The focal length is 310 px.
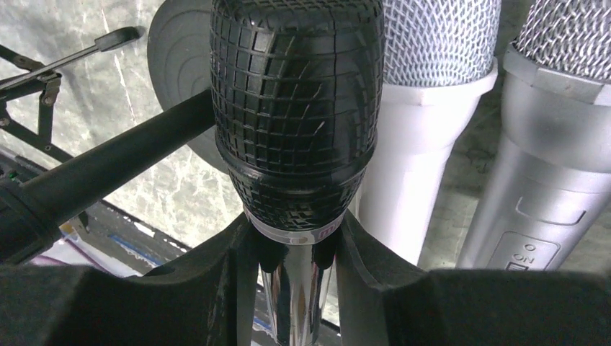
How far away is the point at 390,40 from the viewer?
3.39 inches

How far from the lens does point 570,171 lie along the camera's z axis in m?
0.089

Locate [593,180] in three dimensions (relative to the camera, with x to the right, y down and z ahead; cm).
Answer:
(8.1, 0.3, 8.8)

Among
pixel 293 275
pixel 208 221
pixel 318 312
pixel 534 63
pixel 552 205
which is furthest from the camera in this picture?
pixel 208 221

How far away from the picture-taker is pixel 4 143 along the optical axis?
40.7cm

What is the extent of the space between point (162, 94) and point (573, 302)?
20.0cm

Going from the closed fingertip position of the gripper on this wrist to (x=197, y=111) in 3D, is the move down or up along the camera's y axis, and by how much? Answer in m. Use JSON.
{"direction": "up", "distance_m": 0.047}

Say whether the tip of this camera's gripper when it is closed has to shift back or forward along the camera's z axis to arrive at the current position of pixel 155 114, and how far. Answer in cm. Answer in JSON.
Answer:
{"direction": "forward", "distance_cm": 7.6}

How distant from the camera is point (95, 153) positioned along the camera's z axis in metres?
0.112

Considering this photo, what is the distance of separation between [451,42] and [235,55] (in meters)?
0.055

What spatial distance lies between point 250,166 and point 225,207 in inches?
6.99

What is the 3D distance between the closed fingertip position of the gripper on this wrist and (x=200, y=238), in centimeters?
18.7

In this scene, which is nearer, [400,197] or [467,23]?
[467,23]

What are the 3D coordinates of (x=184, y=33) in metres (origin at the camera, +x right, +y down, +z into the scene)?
(-0.061, -0.067, 0.151)

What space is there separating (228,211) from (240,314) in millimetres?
165

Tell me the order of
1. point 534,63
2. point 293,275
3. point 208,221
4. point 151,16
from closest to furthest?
point 534,63 → point 293,275 → point 151,16 → point 208,221

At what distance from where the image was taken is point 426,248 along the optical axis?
17.9 centimetres

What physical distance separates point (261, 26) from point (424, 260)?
0.164 m

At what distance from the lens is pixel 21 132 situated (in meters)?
0.241

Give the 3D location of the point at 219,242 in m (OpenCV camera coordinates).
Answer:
(-0.028, 0.022, 0.096)

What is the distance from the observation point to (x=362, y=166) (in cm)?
9.0

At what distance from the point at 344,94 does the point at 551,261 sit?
0.100 m

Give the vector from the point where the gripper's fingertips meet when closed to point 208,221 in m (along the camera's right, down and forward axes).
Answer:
(-0.085, 0.025, 0.126)

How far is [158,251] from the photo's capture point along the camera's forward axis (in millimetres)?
365

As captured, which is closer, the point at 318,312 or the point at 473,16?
the point at 473,16

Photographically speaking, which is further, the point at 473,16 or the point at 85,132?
the point at 85,132

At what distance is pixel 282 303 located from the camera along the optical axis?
0.438ft
